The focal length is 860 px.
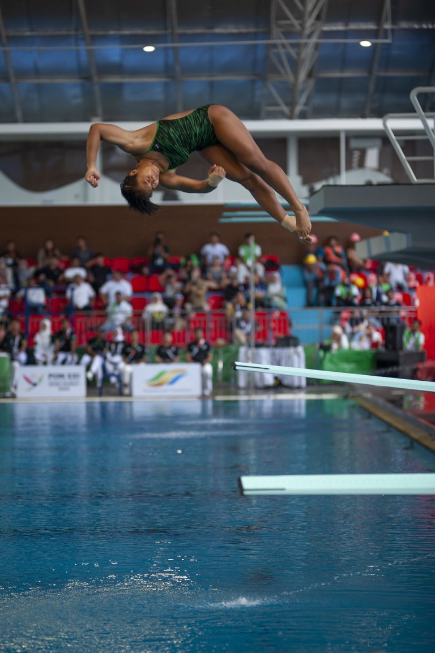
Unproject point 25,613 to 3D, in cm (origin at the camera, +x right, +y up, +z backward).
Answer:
(-122, -183, -551)

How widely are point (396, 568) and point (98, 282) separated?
42.1 ft

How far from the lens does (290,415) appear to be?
51.5 feet

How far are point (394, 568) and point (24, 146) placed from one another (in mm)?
18811

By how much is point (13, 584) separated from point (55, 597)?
477 millimetres

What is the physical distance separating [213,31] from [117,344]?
10284 mm

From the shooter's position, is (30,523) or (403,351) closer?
(30,523)

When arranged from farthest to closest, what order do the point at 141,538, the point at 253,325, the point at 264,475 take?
the point at 253,325
the point at 264,475
the point at 141,538

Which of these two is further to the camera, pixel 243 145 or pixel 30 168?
pixel 30 168

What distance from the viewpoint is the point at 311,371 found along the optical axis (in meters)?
5.57

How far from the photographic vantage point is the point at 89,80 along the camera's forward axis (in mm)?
24438

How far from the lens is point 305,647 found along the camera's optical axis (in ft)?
16.2

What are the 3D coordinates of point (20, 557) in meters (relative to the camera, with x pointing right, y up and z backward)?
(-1.57, -1.84, -6.88)

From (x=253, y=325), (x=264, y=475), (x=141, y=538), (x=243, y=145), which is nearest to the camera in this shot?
(x=243, y=145)

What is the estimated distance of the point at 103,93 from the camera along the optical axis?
24812 millimetres

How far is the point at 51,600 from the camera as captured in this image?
5.79 meters

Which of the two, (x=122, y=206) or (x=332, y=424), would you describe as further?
(x=122, y=206)

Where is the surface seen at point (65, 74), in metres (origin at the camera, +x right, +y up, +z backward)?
(-4.29, 7.12, -24.41)

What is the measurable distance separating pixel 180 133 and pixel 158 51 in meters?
19.8

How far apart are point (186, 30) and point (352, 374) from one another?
2027 centimetres

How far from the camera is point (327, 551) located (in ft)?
22.8

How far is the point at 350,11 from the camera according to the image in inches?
938

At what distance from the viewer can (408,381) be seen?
5.84 m
